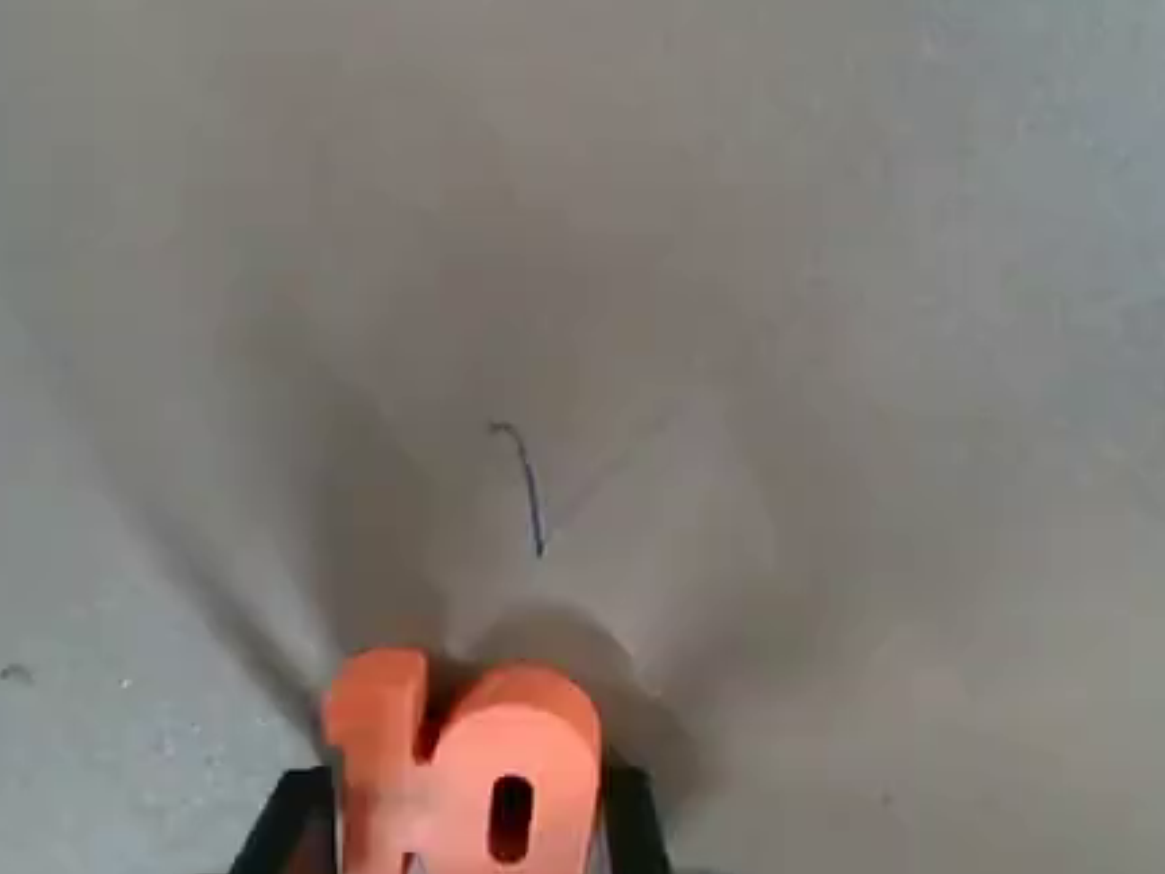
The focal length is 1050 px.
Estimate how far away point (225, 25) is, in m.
0.136
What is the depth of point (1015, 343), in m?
0.138
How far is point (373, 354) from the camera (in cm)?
14.6
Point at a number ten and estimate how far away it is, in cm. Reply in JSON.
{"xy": [492, 805], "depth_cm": 14.4}
